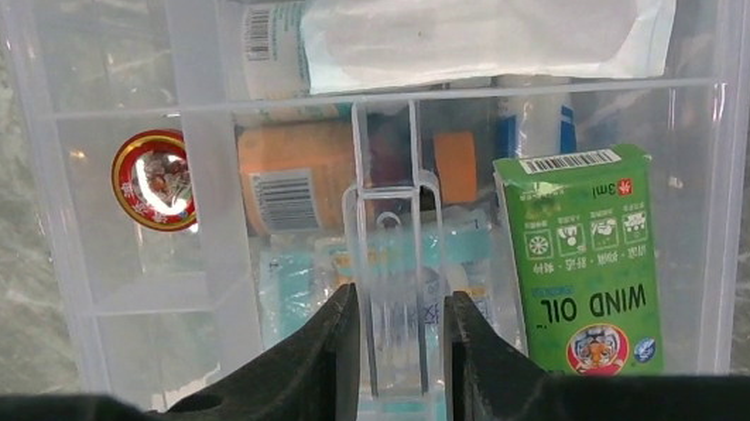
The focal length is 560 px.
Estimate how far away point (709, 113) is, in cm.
12.3
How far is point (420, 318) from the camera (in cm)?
14.7
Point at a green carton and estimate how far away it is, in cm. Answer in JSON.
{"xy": [579, 219], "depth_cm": 12.5}
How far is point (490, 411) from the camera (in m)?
0.065
